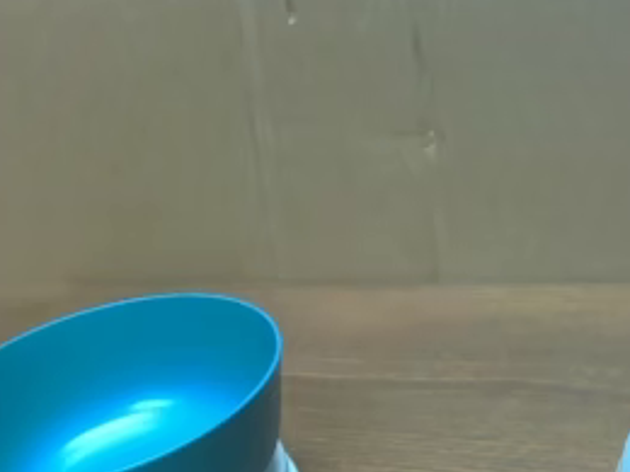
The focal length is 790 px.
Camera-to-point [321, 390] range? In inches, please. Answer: 20.3 in
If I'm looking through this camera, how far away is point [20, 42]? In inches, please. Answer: 28.5 in
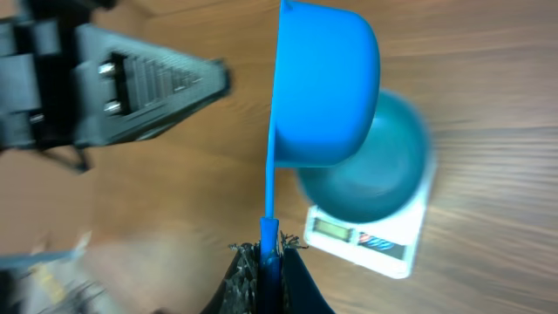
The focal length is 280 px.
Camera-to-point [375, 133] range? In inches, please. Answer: 15.6 in
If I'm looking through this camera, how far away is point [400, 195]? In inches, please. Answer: 13.9 in
